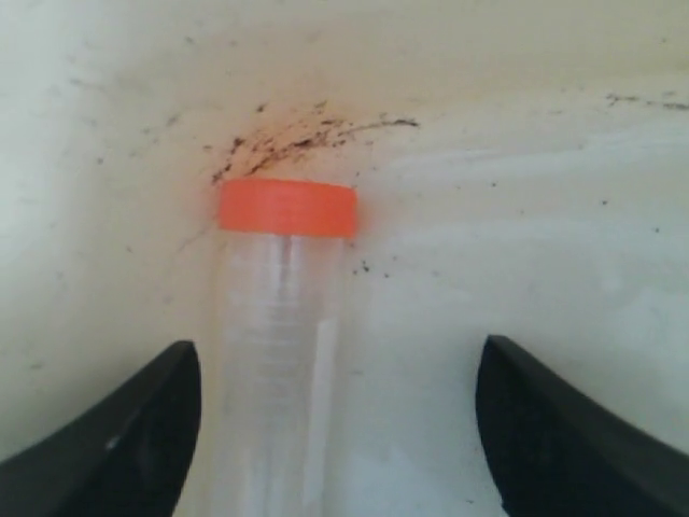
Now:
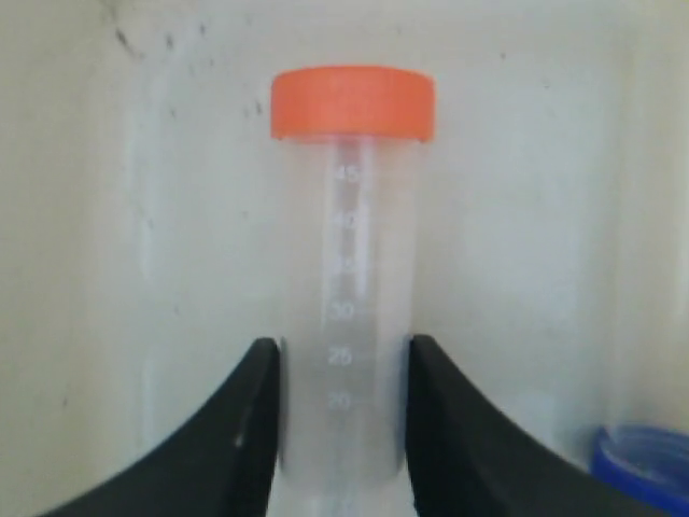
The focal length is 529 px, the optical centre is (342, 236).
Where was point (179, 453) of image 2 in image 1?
on the gripper
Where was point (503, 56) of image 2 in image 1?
[590, 210]
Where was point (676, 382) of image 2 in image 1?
out of view
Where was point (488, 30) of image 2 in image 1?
[569, 187]
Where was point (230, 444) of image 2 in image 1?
on the gripper
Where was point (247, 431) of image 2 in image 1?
on the gripper
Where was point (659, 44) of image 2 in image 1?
out of view
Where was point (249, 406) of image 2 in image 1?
on the gripper
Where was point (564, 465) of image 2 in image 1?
on the gripper
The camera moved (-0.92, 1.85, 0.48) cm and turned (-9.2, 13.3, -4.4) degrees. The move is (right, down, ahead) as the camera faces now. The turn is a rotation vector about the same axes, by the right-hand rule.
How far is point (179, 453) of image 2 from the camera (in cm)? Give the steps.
Match in image 1: it moves with the camera, so can't triangulate
Depth ~ 7.2 cm
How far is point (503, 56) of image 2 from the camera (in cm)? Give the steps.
Match in image 1: (590, 210)
Lens distortion: small
With the camera's turn undone = (590, 210) rotated by (9.2, -13.3, 4.4) degrees = (460, 142)
Shift in y = 142 - 56 = 86 px
Pixels from centre = 142 - 236 = -94 px
Depth = (focal length * move down - pixels from centre * move ahead) / shift = (529 * 1.85 - (-94) * 0.48) / 86 = (978.65 - (-45.12)) / 86 = 1023.77 / 86 = 11.9 cm
